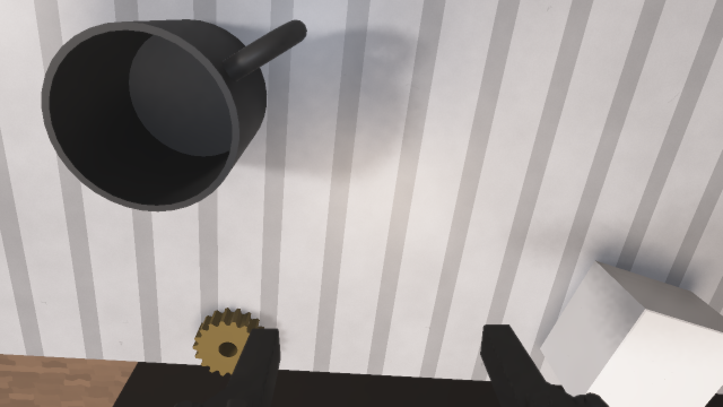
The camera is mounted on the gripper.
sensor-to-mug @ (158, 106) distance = 25.8 centimetres.
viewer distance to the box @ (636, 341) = 27.2 centimetres.
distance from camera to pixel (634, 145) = 28.5 centimetres.
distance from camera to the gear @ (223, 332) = 30.7 centimetres.
